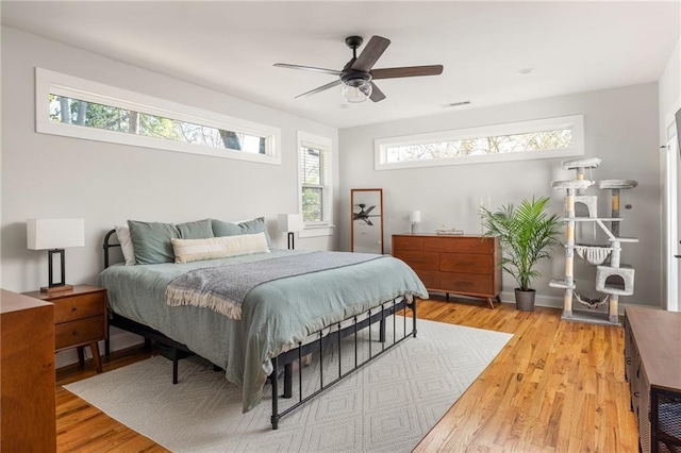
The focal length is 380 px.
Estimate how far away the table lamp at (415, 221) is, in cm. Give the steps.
Edges: (415, 210), (415, 234)
Actual size ~ 35.7 cm
Size in pixels = 234 - 210 = 24 px
Depth = focal length * actual size / size in pixels = 380 * 35.7 / 24 = 565.3 cm
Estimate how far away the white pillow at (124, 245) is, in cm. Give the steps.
Edges: (121, 225), (129, 265)
Actual size ~ 37.6 cm
Size in pixels = sqrt((129 - 121)**2 + (265 - 225)**2) = 41 px
Depth = focal length * actual size / size in pixels = 380 * 37.6 / 41 = 348.5 cm
